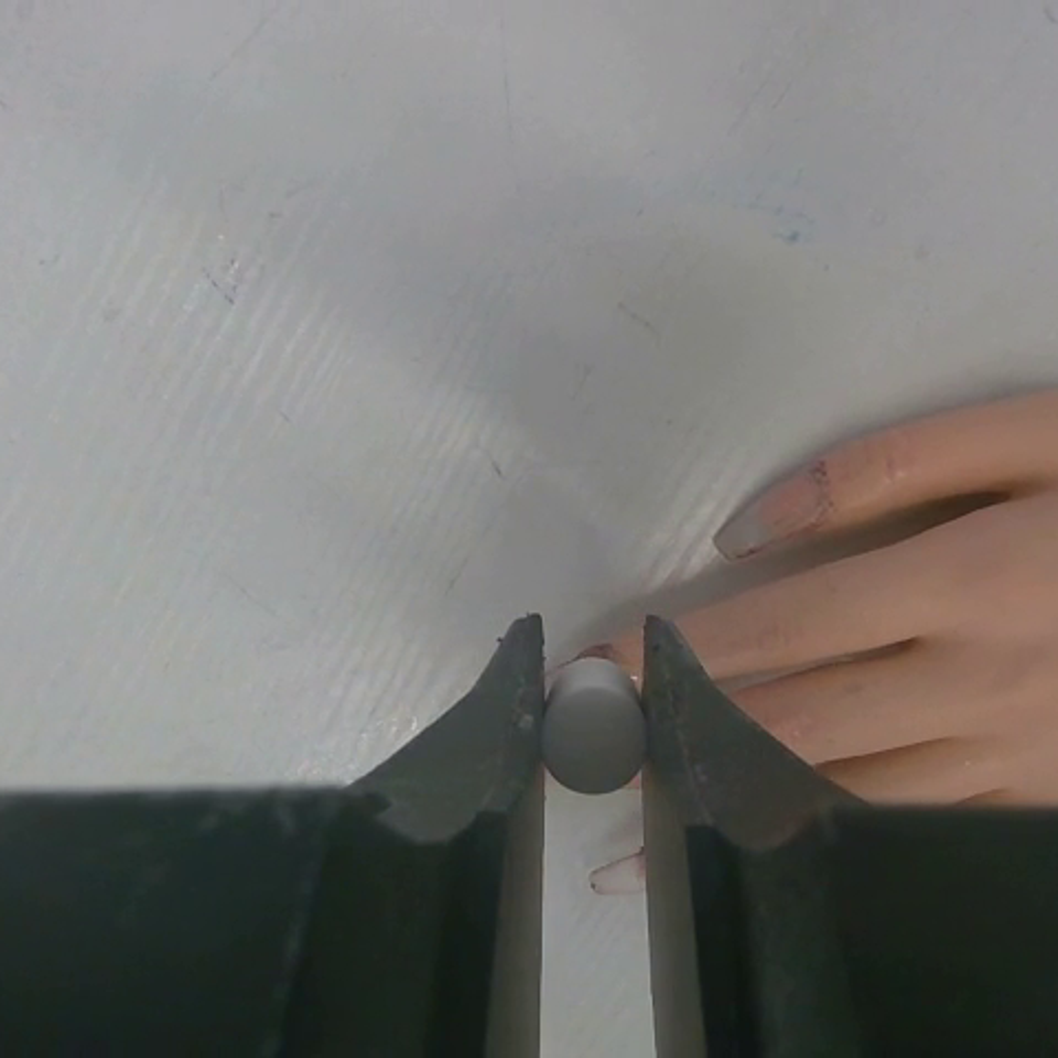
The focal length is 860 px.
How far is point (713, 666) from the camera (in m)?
0.170
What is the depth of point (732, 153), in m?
0.177
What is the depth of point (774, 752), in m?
0.089
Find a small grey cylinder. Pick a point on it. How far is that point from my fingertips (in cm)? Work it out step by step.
Where the fingertips would meet: at (598, 642), depth ≈ 14.9 cm
Small grey cylinder: at (596, 732), depth ≈ 12.0 cm
Forward = object depth − fingertip depth = 12.0 − 14.9 = -2.9 cm
Right of the fingertips ≈ 0.0 cm
Down from the fingertips ≈ 0.9 cm
Distance = √(forward² + right² + down²) = √((-2.9)² + 0.0² + 0.9²) = 3.0 cm
